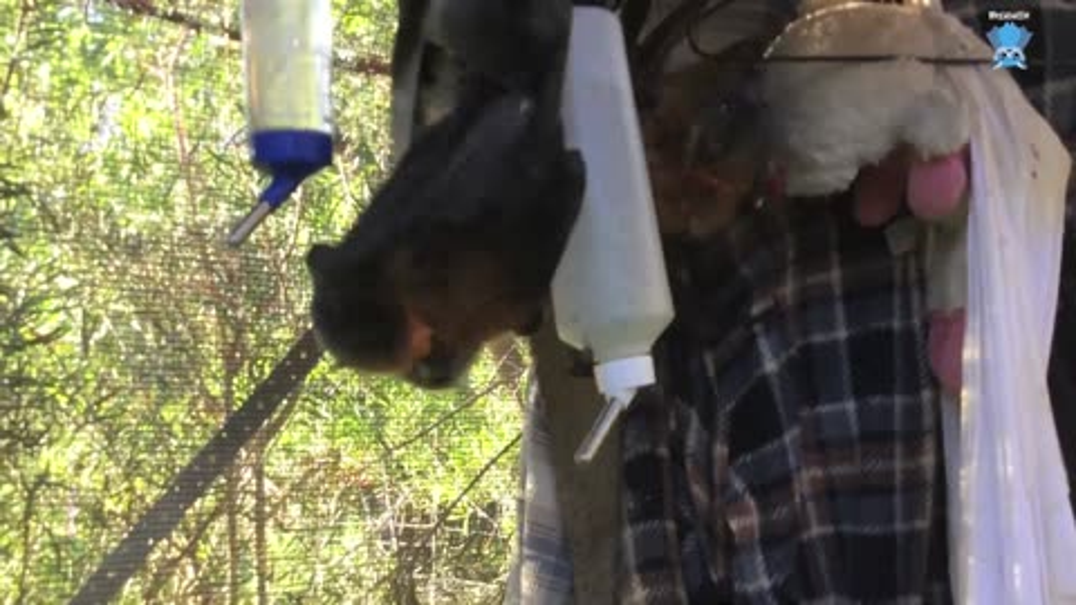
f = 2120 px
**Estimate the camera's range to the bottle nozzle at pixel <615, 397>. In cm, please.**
About 118.7 cm.

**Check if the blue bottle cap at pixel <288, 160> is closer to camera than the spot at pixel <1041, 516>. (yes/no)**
Yes.

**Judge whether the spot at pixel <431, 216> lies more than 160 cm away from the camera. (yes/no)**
No.

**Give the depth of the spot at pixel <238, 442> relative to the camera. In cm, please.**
About 153.7 cm.

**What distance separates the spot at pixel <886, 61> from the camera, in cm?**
About 137.8 cm.

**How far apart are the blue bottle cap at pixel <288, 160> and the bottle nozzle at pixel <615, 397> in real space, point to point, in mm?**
About 225 mm.

